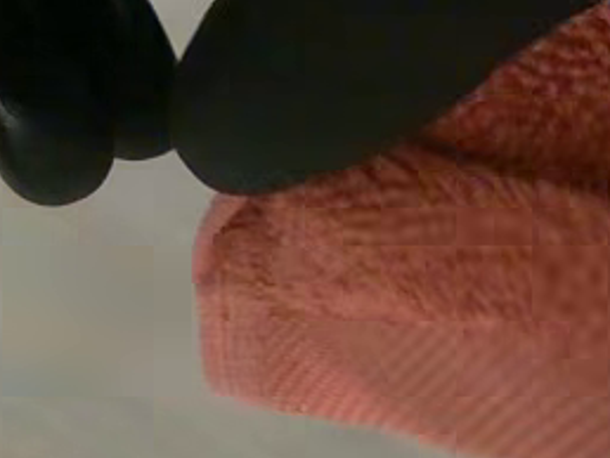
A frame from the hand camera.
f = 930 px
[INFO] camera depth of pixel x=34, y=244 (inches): 20.1
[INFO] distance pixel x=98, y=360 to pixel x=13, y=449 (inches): 2.7
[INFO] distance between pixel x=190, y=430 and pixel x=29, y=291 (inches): 4.7
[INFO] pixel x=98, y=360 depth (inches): 19.9
